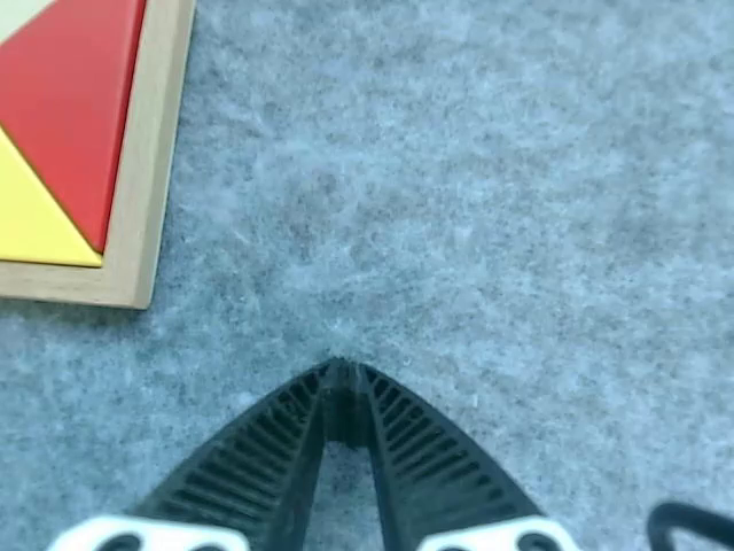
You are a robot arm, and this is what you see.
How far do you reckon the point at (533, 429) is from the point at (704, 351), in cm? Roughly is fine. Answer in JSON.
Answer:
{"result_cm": 4}
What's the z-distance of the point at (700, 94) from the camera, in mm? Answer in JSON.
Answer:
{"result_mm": 133}
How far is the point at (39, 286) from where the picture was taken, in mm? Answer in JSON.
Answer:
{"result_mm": 132}
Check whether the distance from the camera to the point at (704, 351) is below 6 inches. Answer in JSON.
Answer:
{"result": true}
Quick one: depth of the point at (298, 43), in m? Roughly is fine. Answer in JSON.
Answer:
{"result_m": 0.14}
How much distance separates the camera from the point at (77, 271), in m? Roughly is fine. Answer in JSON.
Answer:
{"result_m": 0.13}
